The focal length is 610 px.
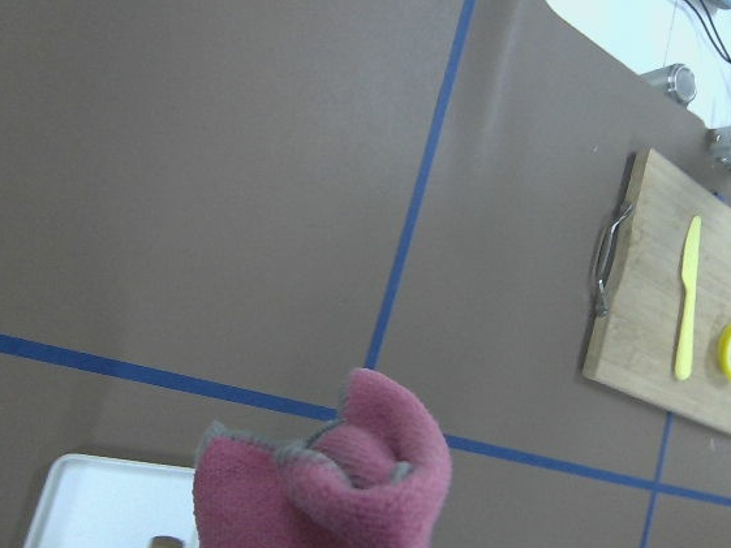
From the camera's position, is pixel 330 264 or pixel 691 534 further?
pixel 691 534

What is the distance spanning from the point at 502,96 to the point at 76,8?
34.2 cm

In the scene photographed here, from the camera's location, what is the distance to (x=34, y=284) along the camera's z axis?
34.4 centimetres

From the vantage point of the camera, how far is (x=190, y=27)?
387mm

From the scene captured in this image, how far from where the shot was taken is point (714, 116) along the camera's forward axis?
2.921ft

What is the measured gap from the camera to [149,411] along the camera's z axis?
1.249ft

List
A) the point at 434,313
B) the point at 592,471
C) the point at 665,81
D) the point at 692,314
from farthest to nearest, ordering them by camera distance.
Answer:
the point at 665,81, the point at 692,314, the point at 592,471, the point at 434,313

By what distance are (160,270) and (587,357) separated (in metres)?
0.41

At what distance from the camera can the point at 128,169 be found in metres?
0.37

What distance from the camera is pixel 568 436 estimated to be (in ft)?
1.93

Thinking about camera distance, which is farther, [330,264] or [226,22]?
[330,264]

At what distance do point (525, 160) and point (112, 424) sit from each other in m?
0.40

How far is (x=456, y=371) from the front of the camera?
1.682 feet

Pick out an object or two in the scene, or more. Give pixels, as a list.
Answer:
- bunched cloth (323, 495)

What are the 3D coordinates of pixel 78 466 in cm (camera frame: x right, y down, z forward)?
(-17.0, 11.5, 35.8)

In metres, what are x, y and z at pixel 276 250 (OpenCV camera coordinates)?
(-0.062, -0.017, 0.424)

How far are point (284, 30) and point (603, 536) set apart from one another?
0.56 metres

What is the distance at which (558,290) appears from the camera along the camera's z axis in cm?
57.5
